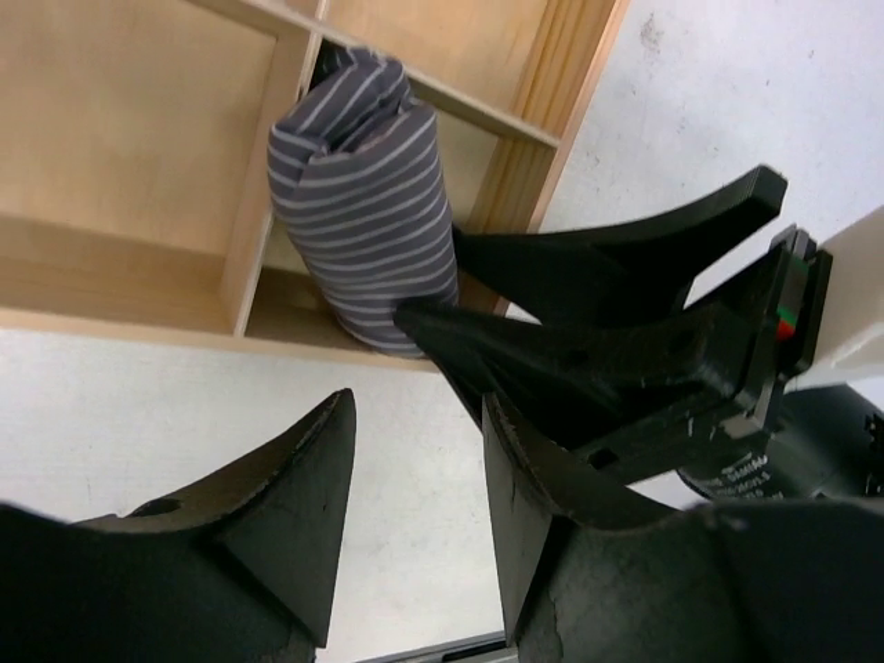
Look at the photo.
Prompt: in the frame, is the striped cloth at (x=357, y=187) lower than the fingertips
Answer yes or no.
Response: No.

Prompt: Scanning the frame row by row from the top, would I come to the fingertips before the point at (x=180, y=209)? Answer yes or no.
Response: No.

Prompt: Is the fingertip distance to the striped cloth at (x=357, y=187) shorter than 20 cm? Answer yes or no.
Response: Yes.

